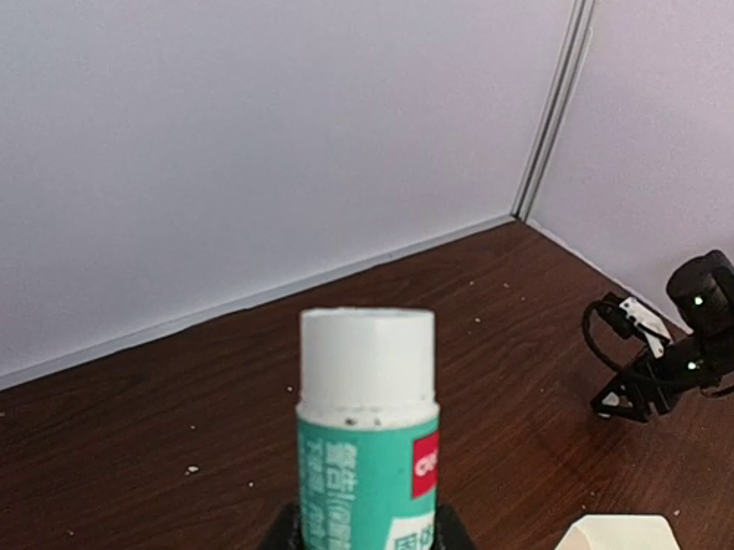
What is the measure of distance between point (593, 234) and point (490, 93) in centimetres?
34.8

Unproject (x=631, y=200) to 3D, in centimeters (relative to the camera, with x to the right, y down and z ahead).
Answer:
(47.7, -13.3, 80.2)

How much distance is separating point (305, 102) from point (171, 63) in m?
0.167

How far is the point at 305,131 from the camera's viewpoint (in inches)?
21.84

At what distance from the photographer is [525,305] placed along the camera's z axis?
705 mm

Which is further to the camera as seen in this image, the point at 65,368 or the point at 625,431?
the point at 625,431

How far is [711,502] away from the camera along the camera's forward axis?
1.450ft

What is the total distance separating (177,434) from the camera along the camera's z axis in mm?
432

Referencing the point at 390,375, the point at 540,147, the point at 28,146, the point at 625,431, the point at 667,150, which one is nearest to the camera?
the point at 390,375

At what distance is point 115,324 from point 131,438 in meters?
0.153

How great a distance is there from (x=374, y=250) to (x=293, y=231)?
15.6 cm

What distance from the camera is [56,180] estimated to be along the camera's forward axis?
39.3 cm

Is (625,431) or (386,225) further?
(386,225)

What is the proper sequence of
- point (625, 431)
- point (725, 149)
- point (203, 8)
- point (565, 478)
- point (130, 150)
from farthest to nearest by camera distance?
point (725, 149) > point (625, 431) > point (565, 478) > point (130, 150) > point (203, 8)

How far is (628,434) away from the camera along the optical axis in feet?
1.708

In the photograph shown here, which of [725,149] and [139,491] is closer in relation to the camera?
[139,491]

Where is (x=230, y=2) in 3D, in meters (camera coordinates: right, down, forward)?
(-0.130, -0.260, 0.412)

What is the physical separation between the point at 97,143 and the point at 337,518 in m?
0.445

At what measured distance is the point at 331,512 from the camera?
68mm

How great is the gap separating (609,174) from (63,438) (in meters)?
0.915

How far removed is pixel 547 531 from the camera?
1.337 feet

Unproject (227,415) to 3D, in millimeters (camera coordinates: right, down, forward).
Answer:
(-137, 139, 463)

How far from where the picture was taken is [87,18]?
0.336 m
